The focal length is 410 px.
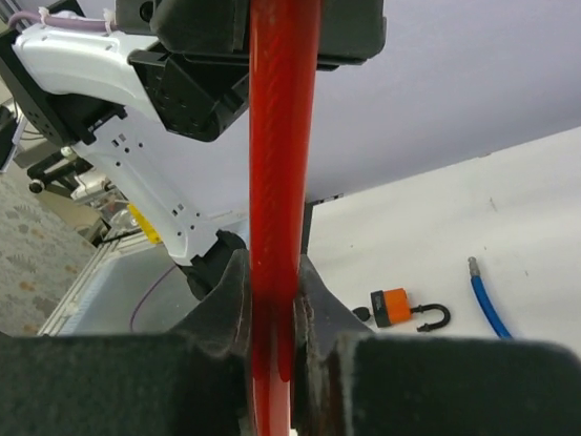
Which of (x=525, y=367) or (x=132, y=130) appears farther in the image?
(x=132, y=130)

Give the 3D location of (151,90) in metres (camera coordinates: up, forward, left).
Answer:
(0.083, 0.263, 0.090)

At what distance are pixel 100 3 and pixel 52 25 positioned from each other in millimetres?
408

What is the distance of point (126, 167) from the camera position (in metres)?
0.456

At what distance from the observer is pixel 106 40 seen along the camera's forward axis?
29.1 centimetres

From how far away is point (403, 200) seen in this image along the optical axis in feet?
2.213

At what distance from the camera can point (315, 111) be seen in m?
0.737

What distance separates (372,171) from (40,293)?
78.84 inches

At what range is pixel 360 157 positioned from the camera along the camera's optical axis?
78.3 centimetres

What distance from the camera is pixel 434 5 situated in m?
0.608

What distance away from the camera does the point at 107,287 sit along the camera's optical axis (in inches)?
35.02

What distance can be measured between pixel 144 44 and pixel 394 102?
1.723 ft

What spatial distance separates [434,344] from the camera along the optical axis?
0.113 feet

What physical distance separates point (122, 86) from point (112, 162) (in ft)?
0.553

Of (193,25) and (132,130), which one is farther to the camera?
(132,130)

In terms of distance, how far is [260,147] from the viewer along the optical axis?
8.5 centimetres

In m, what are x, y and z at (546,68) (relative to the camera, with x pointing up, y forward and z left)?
(0.233, 0.644, -0.400)

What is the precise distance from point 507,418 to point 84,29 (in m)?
0.372

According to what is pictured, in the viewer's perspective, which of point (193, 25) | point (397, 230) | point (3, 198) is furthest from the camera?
point (3, 198)

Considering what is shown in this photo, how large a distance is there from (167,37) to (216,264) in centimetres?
45.3

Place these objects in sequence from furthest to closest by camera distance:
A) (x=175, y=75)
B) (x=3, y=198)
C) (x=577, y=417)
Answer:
(x=3, y=198)
(x=175, y=75)
(x=577, y=417)

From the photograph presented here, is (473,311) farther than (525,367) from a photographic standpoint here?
Yes

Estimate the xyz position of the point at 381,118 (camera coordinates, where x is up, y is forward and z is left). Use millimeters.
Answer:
(177, 729, -161)
